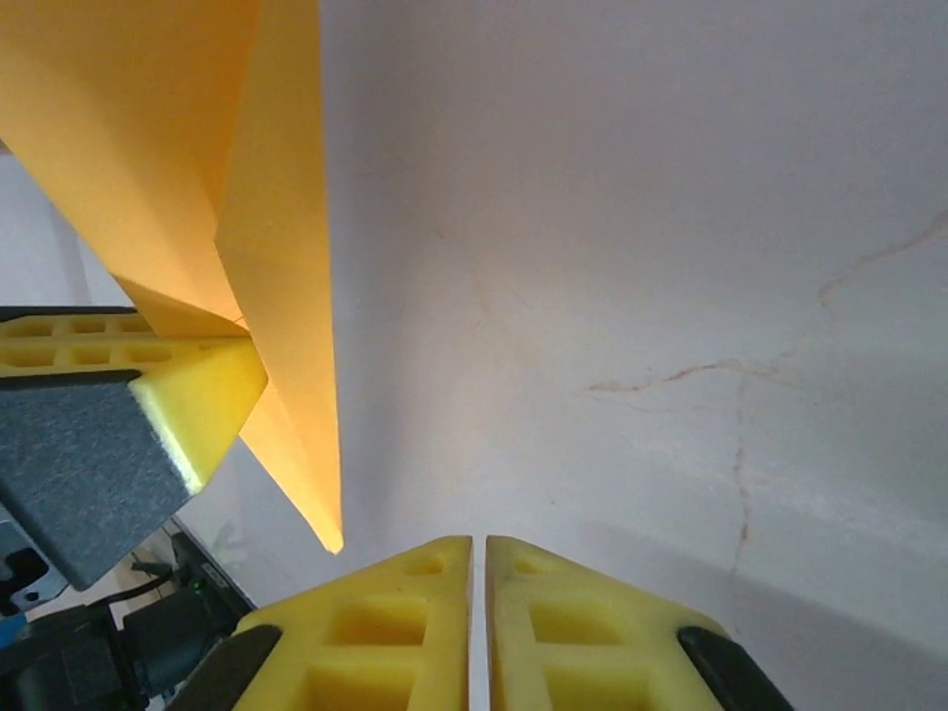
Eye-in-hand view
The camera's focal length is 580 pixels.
To get the tool pointing straight at the paper plane located at (274, 222), which way do I go and by how much (mm)?
Answer:
left by 49 mm, up by 38 mm
How much further along its pointing direction must the tool tip go to reach the level of the paper plane located at (274, 222) (mm)?
Answer:
68 mm
